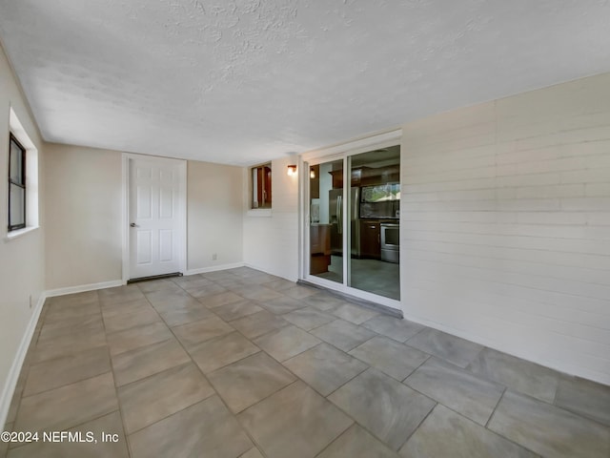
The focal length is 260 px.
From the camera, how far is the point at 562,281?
6.70 ft

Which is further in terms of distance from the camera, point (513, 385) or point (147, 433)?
point (513, 385)

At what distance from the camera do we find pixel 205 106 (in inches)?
98.1

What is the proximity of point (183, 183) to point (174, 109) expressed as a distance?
8.65 feet

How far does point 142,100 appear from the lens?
7.79 feet

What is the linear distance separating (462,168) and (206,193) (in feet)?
14.7

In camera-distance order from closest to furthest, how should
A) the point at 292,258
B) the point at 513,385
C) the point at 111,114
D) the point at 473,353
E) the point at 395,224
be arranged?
the point at 513,385, the point at 473,353, the point at 111,114, the point at 292,258, the point at 395,224

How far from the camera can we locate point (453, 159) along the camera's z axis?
261 cm

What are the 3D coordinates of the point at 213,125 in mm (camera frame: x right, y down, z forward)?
(-1079, -1214, 3039)

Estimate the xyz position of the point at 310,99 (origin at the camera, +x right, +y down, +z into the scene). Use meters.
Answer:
(0.05, -1.17, 2.34)

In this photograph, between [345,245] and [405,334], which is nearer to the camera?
[405,334]

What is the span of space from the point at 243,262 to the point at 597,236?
17.7 ft

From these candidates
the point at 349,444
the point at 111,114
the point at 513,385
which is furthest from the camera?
the point at 111,114

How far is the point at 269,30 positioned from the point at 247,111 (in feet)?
3.98

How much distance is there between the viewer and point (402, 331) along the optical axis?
107 inches

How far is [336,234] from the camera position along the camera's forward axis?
4898 millimetres

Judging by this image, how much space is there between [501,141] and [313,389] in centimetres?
260

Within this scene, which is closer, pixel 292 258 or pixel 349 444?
pixel 349 444

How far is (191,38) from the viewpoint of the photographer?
153 centimetres

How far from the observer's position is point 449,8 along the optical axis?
131 cm

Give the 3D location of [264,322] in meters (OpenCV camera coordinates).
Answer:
(-0.45, 1.05, 2.90)

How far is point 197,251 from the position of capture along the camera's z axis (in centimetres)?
521

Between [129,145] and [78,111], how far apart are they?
1.37 metres
